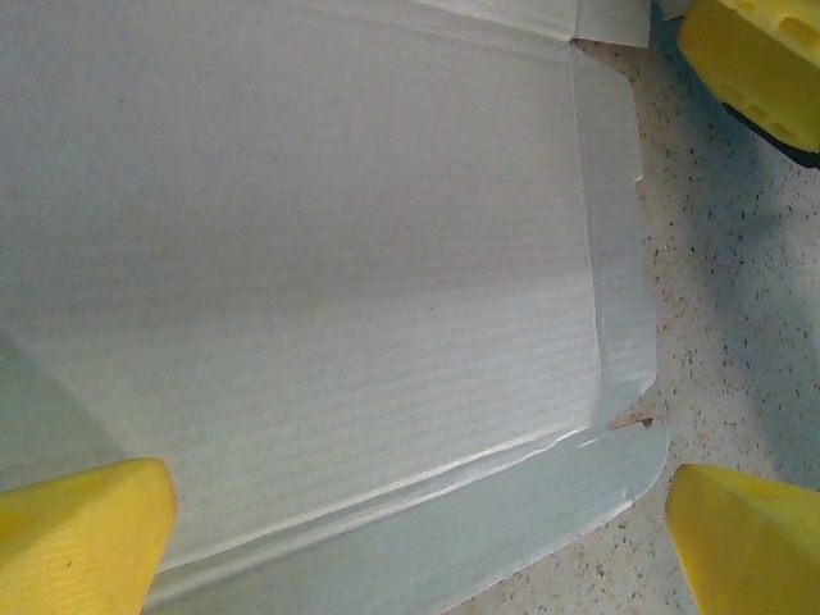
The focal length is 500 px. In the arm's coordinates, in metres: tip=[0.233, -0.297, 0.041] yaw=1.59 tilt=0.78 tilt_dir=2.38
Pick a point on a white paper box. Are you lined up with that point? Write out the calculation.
White paper box: at (320, 240)
Going straight down, the gripper lands at: (346, 456)
Offset right in the image ≈ -0.007 m
Offset up in the image ≈ 0.051 m
Image right, in the arm's axes = (cos(yaw), sin(yaw)) = (cos(1.59), sin(1.59)) = (-0.019, 1.000)
Image up, in the arm's axes = (-sin(yaw), cos(yaw)) = (-1.000, -0.019)
Move = offset right × image right + offset up × image up = -0.007 × (-0.019, 1.000) + 0.051 × (-1.000, -0.019) = (-0.051, -0.008) m
New position = tip + move = (0.233, -0.297) + (-0.051, -0.008) = (0.182, -0.305) m
Distance to move = √((-0.051)² + (-0.008)²) = 0.052 m
Lined up (within 0.02 m)? 0.052 ≥ 0.02, so no
